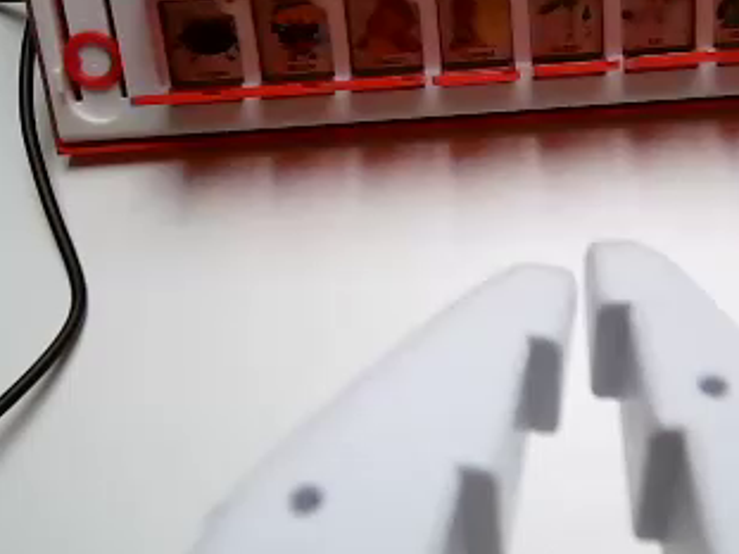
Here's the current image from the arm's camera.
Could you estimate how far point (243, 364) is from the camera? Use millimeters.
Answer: It's about 256 mm away.
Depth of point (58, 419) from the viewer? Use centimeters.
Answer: 25.9 cm or so.
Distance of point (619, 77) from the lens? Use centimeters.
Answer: Point (619, 77) sits about 26.3 cm away.
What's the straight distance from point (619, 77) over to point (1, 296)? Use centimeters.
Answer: I'd say 21.1 cm.
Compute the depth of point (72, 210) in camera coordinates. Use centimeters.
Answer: About 29.5 cm from the camera.
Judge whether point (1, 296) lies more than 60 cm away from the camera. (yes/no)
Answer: no
